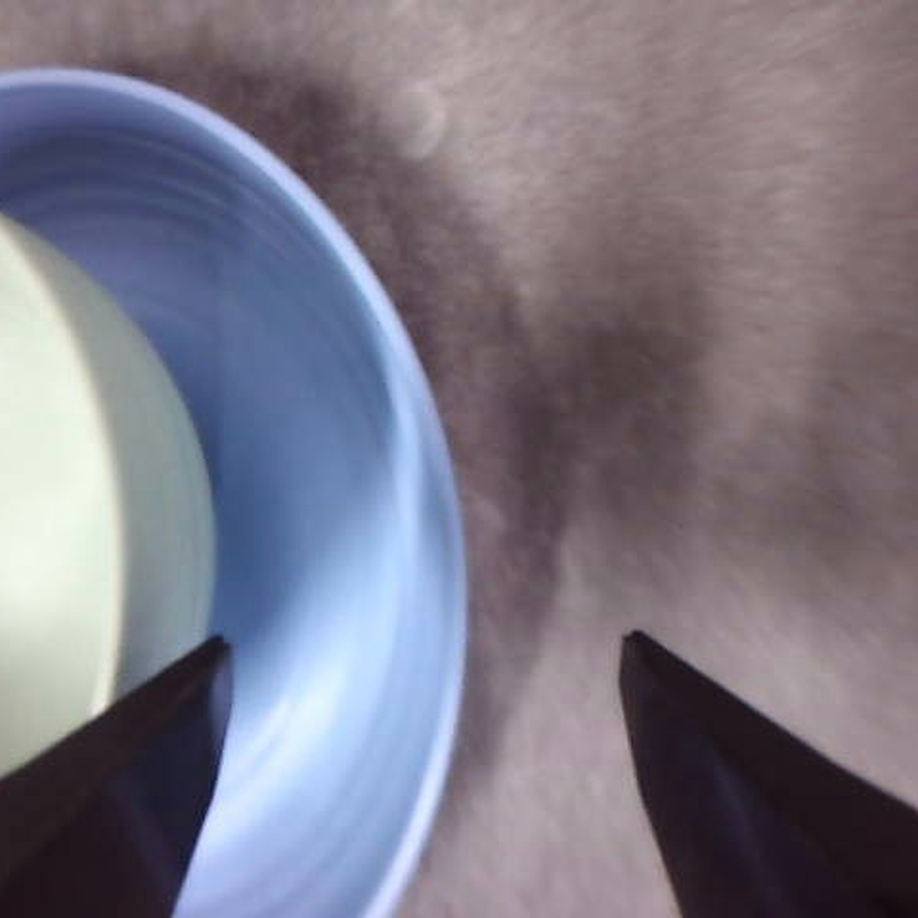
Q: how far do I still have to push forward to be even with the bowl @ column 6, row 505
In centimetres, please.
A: Roughly 8.0cm.
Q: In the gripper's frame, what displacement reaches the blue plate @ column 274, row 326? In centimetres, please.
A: Left by 3.2cm, then up by 3.3cm, then forward by 7.2cm.
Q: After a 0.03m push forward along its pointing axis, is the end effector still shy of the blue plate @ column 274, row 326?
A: Yes.
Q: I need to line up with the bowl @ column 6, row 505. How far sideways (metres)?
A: Left by 0.098m.
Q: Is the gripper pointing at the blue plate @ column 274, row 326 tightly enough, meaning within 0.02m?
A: No.
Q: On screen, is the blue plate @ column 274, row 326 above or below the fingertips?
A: Above.
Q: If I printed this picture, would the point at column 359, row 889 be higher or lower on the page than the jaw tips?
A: Lower.
